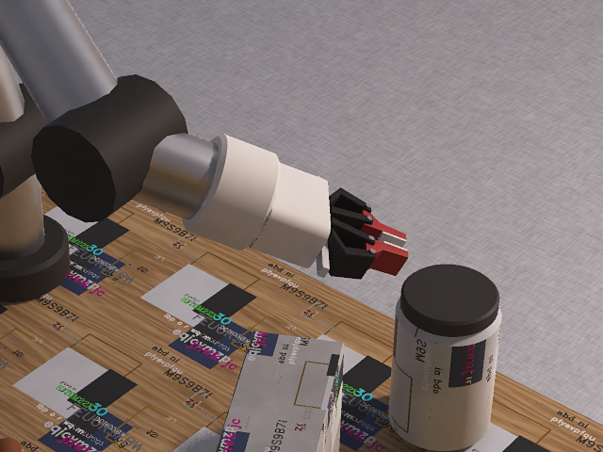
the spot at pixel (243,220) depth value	4.1 ft
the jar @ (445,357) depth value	4.5 ft
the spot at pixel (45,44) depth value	4.1 ft
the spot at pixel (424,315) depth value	4.5 ft
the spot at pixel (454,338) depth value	4.5 ft
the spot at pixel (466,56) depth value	10.8 ft
